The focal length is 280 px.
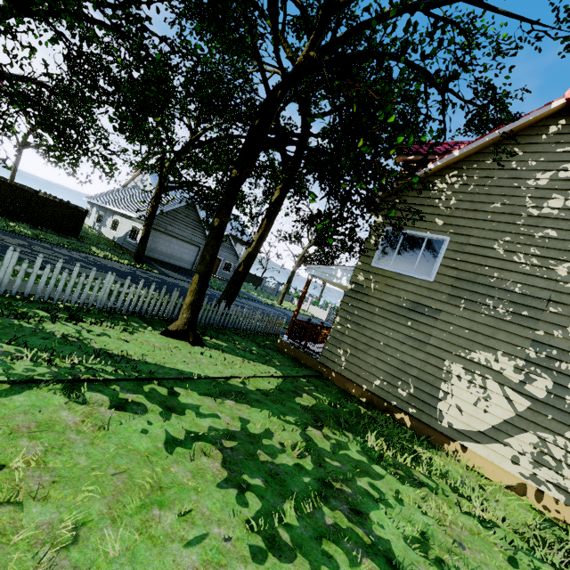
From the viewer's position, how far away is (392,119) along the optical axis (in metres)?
3.37

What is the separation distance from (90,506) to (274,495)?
6.48 feet

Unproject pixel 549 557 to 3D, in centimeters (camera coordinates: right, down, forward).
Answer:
(411, 422, 442)

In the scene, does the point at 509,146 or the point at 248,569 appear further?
the point at 509,146

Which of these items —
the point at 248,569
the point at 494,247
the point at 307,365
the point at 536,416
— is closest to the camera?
the point at 248,569

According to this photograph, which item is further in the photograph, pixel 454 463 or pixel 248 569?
pixel 454 463

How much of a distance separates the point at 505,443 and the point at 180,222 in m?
25.3

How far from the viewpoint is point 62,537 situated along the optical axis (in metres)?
2.17

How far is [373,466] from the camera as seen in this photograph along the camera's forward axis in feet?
16.8

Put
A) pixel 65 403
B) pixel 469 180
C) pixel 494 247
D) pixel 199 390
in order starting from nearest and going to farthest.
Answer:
1. pixel 65 403
2. pixel 199 390
3. pixel 494 247
4. pixel 469 180

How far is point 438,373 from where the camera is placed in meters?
7.69

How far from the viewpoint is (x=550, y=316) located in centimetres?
661

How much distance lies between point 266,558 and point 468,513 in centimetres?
409

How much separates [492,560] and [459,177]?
28.6 ft

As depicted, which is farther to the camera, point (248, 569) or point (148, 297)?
point (148, 297)

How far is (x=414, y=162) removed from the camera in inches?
394

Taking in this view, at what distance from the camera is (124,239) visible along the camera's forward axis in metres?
25.2

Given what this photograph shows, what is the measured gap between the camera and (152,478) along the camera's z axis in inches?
120

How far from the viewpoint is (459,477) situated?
18.2ft

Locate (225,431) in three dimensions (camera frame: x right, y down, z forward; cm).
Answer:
(-92, 227, 442)

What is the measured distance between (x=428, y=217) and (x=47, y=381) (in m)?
9.76

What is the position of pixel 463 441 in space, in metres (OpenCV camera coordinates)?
(4.41, 3.86, 7.04)

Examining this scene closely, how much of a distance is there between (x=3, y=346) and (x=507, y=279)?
10.4m
